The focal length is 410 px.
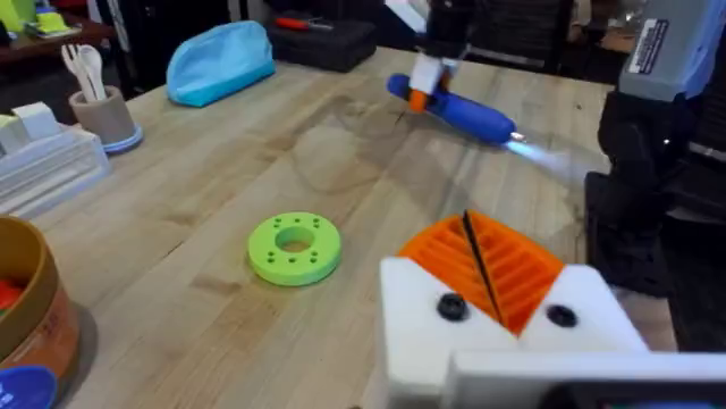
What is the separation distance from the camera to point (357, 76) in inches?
31.59

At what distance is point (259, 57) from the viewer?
74.3 centimetres

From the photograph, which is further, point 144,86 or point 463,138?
point 144,86

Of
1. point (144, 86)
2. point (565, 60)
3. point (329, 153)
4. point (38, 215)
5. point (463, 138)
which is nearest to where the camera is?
point (38, 215)

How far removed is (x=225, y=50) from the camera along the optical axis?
2.264 feet

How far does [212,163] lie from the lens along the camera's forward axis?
0.53 meters

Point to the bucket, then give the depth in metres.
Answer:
(27, 307), 0.235 metres

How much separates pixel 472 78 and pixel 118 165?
642 millimetres

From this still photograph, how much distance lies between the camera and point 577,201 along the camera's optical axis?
50.1cm

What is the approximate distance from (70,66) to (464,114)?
0.52 metres

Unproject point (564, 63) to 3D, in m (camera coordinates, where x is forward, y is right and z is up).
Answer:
(1.615, 0.800, 0.568)

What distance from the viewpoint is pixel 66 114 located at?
7.752ft

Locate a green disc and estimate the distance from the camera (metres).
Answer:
(293, 247), 0.412 metres

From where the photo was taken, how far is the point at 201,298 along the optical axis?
360 millimetres

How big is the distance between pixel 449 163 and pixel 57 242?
1.500 ft

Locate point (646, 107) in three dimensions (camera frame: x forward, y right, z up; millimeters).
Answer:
(349, 242, 86)

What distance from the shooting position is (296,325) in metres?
0.34

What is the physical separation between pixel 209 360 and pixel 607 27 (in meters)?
1.81

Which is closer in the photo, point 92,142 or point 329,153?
point 92,142
